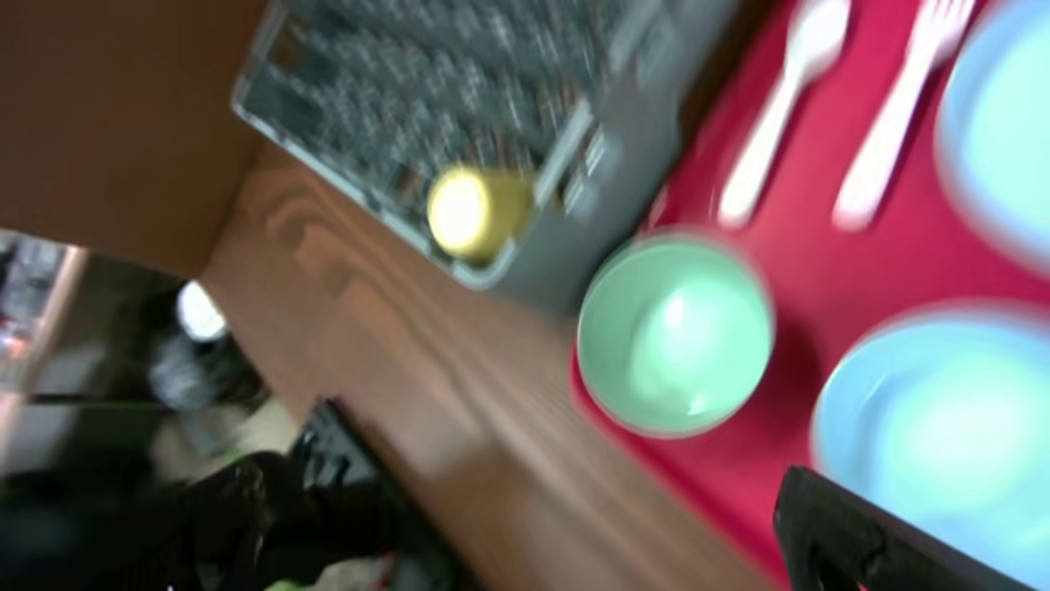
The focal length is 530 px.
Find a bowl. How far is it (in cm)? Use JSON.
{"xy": [676, 319], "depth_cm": 36.2}
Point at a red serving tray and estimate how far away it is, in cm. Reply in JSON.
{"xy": [847, 279], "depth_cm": 31.1}
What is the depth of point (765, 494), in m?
0.311
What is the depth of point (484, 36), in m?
0.508
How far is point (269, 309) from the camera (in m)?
0.670
